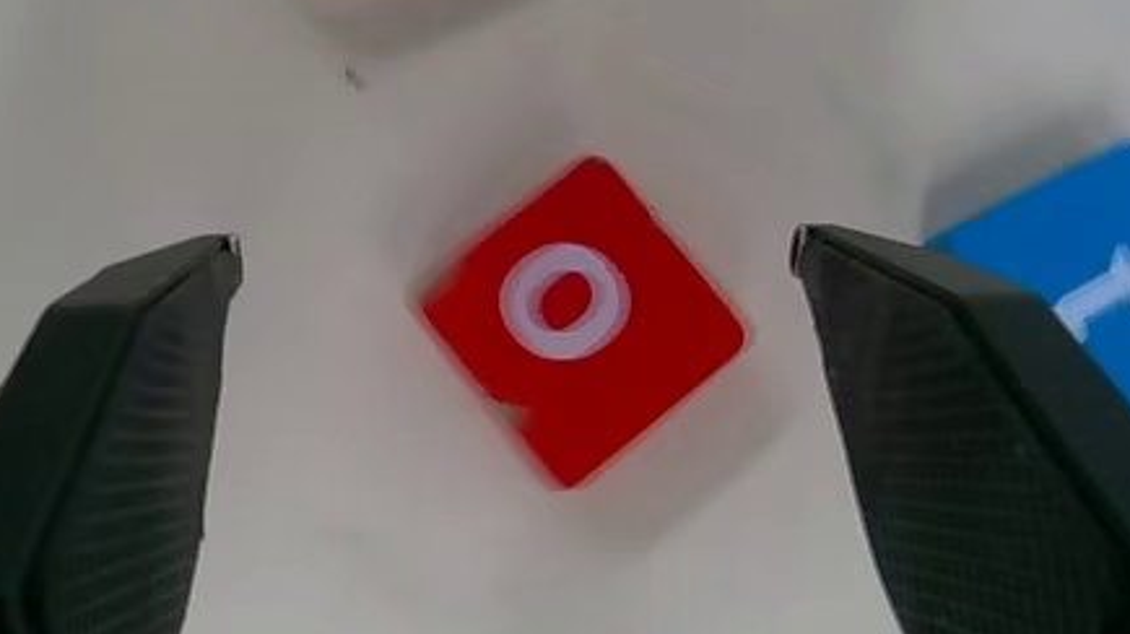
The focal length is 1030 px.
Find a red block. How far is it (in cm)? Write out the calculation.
Location: (575, 310)
Edge pixels: (501, 224), (661, 415)
Span in pixels = sqrt((661 - 501)^2 + (415 - 224)^2) = 249 px
Actual span ≈ 3.5 cm
Distance = focal length * actual span / span in pixels = 1030 * 3.5 / 249 = 14.5 cm
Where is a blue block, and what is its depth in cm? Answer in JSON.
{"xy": [1100, 237], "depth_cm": 14.5}
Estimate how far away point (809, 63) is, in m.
0.17
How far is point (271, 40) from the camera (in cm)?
17.3
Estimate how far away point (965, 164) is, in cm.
16.3
